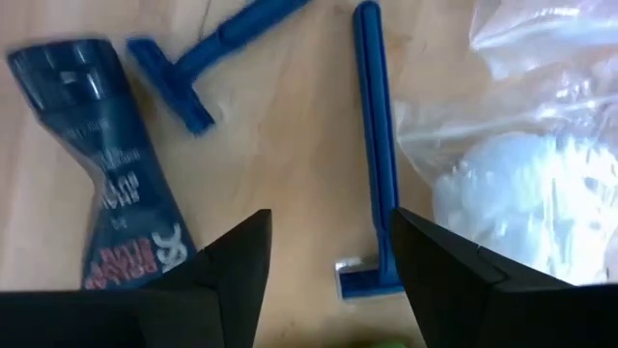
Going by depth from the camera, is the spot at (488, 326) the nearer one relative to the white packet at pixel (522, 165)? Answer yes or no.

Yes.

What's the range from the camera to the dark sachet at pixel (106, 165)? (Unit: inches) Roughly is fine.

4 inches, roughly.

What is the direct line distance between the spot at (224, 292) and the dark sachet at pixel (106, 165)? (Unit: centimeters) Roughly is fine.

Approximately 6 centimeters.

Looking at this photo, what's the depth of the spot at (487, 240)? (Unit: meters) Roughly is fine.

About 0.11 meters.

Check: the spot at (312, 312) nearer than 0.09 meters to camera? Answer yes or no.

No.

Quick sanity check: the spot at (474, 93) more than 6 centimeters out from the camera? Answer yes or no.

Yes.

